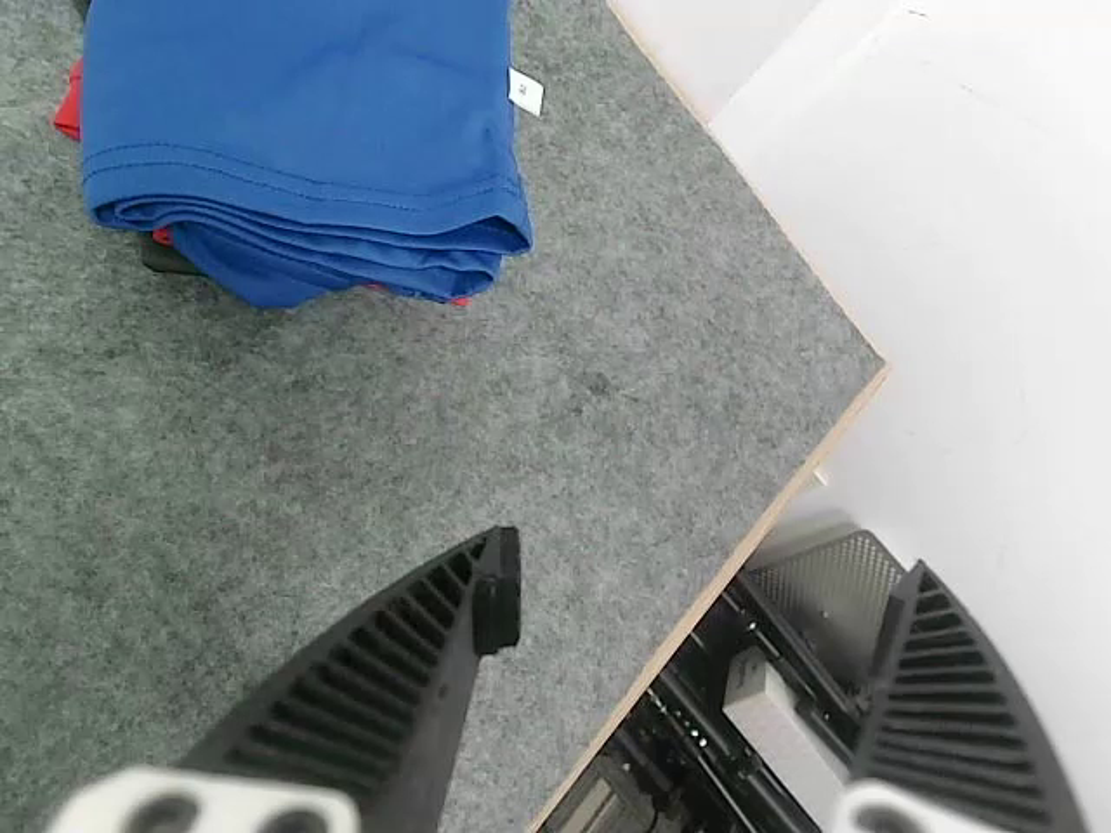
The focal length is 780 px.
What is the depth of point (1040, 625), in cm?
80.8
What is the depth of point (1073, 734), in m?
0.870
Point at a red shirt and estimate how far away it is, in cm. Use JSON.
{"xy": [70, 96], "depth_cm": 27.2}
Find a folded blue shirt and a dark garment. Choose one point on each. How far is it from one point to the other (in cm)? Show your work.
Folded blue shirt: at (297, 122), depth ≈ 26.9 cm
Dark garment: at (165, 259), depth ≈ 28.2 cm
Offset across the image ≈ 6.8 cm
Depth offset = 28.2 - 26.9 = 1.3 cm
Distance = √(offset across the image² + depth offset²) = √(6.8² + 1.3²) = 6.9 cm
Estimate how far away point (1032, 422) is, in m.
0.685
